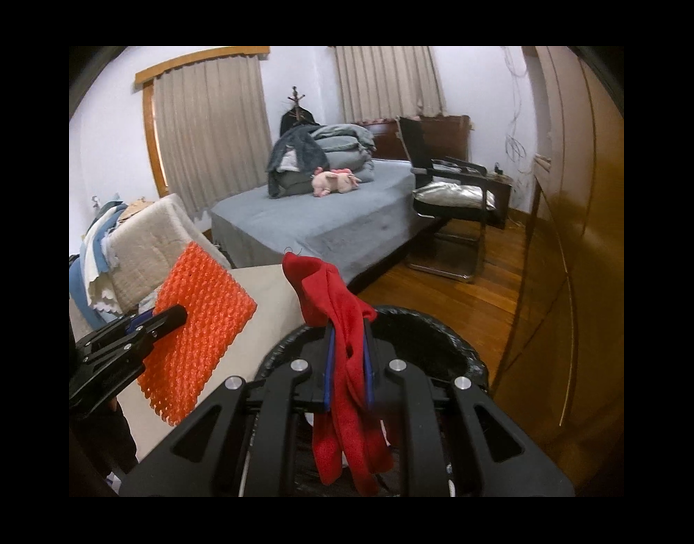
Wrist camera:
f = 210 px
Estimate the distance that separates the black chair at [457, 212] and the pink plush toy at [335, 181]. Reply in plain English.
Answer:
~0.752 m
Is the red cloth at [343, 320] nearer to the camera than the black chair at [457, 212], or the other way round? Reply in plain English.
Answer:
The red cloth is closest.
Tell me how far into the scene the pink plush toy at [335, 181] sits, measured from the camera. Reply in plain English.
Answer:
It's 1.245 m away.
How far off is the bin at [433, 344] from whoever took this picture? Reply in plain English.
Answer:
The bin at [433, 344] sits about 0.318 m away.
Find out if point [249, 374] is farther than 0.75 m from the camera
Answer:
no
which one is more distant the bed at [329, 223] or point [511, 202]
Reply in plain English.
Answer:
Probably point [511, 202].
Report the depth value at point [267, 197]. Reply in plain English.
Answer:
Point [267, 197] sits about 1.598 m away.
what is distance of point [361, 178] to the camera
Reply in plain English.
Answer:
Around 1.414 m.
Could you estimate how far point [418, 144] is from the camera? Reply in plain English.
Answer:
Roughly 1.039 m.
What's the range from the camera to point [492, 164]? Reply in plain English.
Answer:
1.566 m, roughly.
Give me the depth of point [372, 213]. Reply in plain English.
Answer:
Close to 1.039 m.
